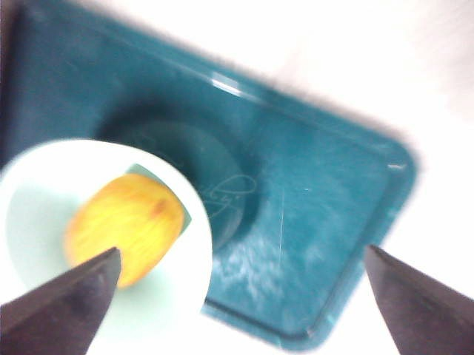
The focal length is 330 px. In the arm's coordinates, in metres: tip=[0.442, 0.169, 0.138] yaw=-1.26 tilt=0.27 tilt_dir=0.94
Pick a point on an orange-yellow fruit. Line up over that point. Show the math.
Orange-yellow fruit: pixel (135, 214)
Going straight down, the gripper lands at: (267, 202)
Gap right in the image ≈ -0.066 m
Gap up in the image ≈ 0.000 m
Image right, in the arm's axes = (cos(yaw), sin(yaw)) = (cos(-1.26), sin(-1.26)) = (0.306, -0.952)
Image up, in the arm's axes = (-sin(yaw), cos(yaw)) = (0.952, 0.306)
Move = gap right · image right + gap up · image up = -0.066 · (0.306, -0.952) + 0.000 · (0.952, 0.306) = (-0.020, 0.063) m
Goal = tip + move = (0.442, 0.169) + (-0.020, 0.063) = (0.422, 0.232) m
Distance to move = √((-0.020)² + 0.063²) = 0.066 m
Lined up already (within 0.02 m)? 0.066 ≥ 0.02, so no
